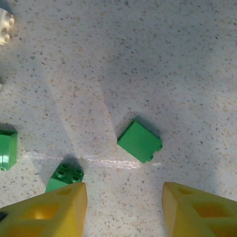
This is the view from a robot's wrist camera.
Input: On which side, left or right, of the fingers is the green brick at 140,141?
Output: Right.
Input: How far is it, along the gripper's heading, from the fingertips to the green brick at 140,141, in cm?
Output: Roughly 10.6 cm.
